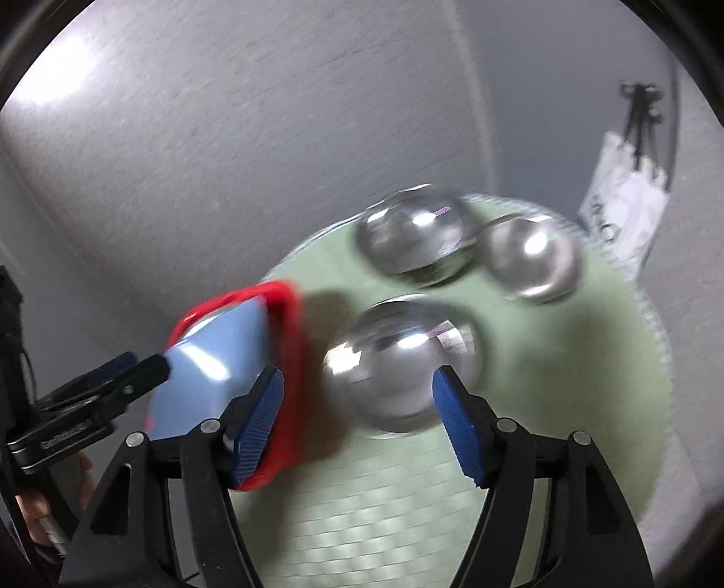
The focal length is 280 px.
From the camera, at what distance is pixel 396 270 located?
0.304m

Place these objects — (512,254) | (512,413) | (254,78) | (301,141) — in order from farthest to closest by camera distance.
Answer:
(301,141) > (254,78) > (512,254) > (512,413)

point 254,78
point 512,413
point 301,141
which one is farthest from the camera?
point 301,141

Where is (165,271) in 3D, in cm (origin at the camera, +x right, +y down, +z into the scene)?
(-80.0, -11.6, 95.4)

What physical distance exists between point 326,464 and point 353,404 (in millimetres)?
71

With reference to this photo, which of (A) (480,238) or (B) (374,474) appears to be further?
(A) (480,238)

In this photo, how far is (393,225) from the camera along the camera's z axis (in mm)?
331

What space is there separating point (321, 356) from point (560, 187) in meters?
1.146

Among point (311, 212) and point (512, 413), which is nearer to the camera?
point (512, 413)

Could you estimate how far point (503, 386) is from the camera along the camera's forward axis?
21.8 centimetres

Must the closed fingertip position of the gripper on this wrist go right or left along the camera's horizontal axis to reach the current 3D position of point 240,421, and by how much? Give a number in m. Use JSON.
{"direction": "left", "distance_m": 0.039}

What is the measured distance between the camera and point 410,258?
1.024ft

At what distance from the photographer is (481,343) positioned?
0.249 meters

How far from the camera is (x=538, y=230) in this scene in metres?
0.265

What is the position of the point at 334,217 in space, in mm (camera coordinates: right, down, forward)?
(-100, -339, 1122)

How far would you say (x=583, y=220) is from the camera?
0.777 meters

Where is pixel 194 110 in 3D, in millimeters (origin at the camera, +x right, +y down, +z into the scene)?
(-534, -616, 633)

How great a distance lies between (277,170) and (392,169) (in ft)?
1.525

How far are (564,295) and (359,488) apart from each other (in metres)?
0.279

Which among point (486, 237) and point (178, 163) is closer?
point (486, 237)

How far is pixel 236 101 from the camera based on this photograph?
67.6 cm

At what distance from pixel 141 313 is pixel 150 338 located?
0.131 m

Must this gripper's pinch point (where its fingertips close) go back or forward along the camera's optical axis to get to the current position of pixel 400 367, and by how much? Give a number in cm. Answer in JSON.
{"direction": "forward", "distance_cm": 13.4}

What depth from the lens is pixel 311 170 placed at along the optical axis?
95.2cm

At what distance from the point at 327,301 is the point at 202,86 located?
0.855 m

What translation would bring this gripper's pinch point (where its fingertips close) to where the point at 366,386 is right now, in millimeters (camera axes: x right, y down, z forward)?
(7, 49, 137)

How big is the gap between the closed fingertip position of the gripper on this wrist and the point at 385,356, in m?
0.148
